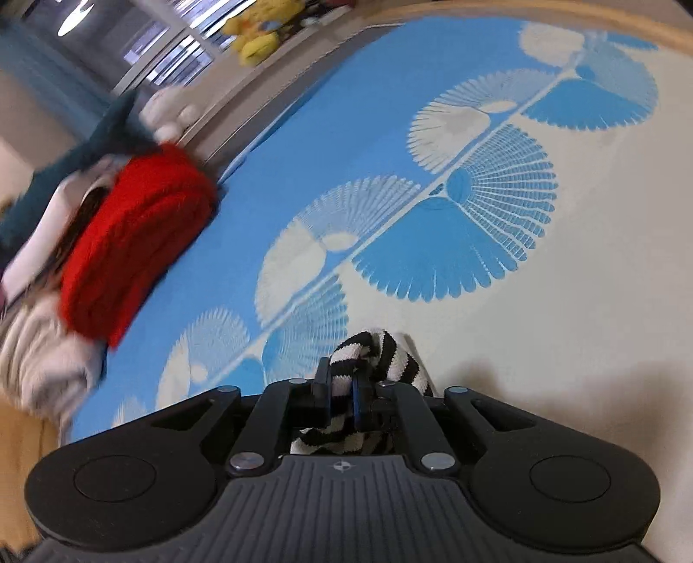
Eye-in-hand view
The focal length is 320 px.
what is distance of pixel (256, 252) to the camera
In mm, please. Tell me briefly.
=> The depth is 531 mm.
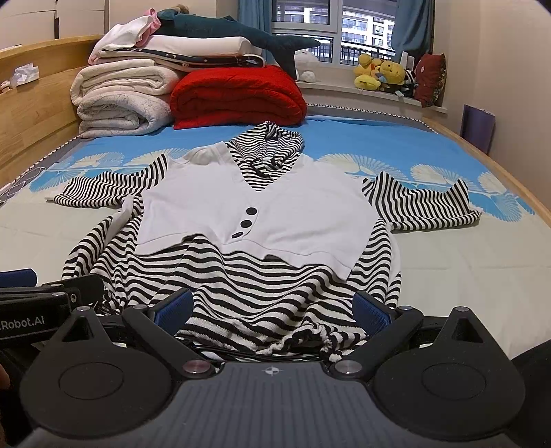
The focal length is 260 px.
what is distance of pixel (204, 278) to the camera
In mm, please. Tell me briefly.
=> The depth is 355 mm.
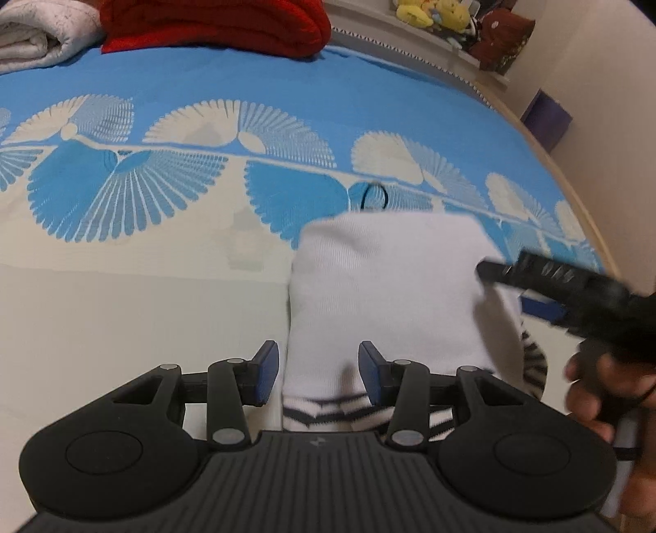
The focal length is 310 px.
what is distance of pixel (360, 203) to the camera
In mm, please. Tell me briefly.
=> The depth is 392 mm.
